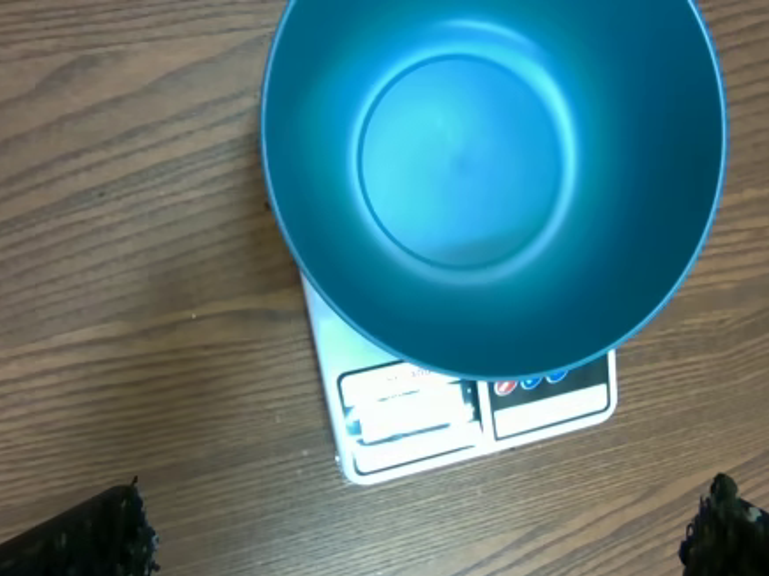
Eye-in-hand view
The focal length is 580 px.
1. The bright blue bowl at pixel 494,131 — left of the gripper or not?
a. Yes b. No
b. No
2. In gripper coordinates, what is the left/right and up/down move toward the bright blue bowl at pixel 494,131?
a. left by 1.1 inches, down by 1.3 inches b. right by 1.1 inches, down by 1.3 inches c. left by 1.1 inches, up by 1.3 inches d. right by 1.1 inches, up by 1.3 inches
d. right by 1.1 inches, up by 1.3 inches
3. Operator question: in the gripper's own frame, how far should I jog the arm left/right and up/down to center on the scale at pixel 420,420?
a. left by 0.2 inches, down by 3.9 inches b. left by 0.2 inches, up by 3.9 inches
a. left by 0.2 inches, down by 3.9 inches
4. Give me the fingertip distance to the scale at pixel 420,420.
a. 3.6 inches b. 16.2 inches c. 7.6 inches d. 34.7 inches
c. 7.6 inches
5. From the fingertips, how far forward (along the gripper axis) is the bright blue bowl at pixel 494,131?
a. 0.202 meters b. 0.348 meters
a. 0.202 meters
